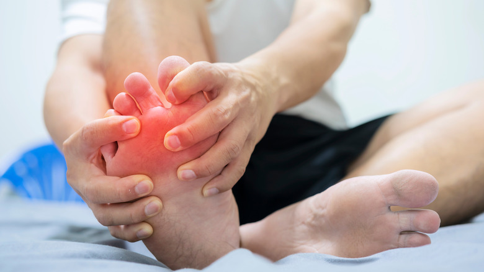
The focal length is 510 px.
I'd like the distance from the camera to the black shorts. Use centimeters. Around 76.5 centimetres.
